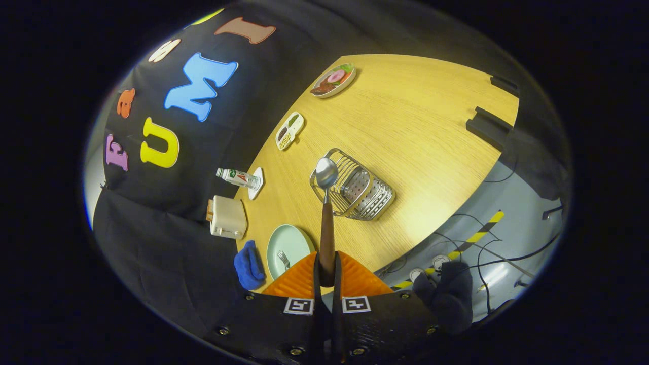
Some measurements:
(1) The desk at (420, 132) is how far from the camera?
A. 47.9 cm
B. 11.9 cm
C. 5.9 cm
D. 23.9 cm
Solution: D
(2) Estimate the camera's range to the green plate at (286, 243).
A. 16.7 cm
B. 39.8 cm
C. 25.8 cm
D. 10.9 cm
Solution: B
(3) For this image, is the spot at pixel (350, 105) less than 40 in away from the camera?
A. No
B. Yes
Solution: B
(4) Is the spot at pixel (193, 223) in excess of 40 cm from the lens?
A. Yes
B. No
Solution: A
